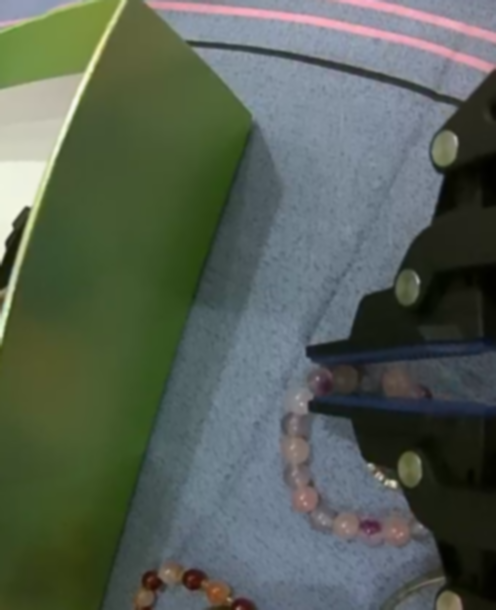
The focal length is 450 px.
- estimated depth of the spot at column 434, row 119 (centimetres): 12.8
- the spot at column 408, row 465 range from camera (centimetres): 7.5
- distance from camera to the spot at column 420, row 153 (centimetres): 12.9
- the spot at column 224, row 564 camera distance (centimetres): 13.3
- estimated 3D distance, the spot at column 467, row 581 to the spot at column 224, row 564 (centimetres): 9.6
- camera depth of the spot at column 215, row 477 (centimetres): 14.0
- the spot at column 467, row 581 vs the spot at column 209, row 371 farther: spot at column 209, row 371
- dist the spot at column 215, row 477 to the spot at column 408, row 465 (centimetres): 8.2
